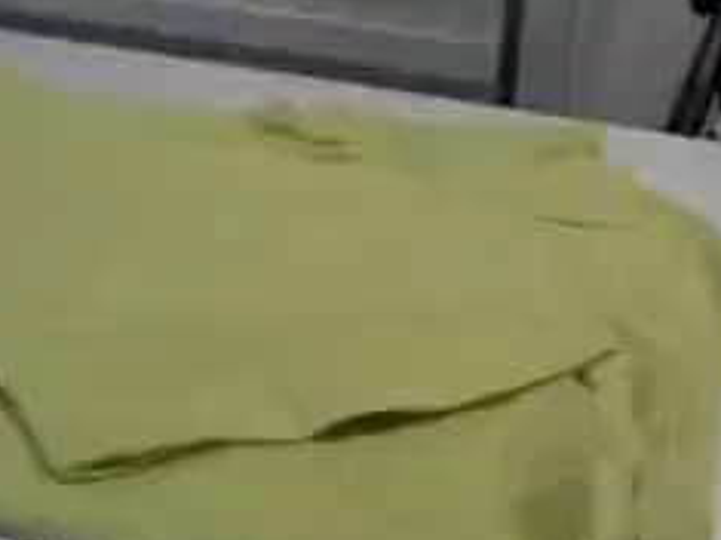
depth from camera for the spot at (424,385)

It's roughly 31.3cm from the lens.

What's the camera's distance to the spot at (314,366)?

Approximately 32.3cm.

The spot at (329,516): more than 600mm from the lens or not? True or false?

False.

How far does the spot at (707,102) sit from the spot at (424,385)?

About 87.2cm apart.

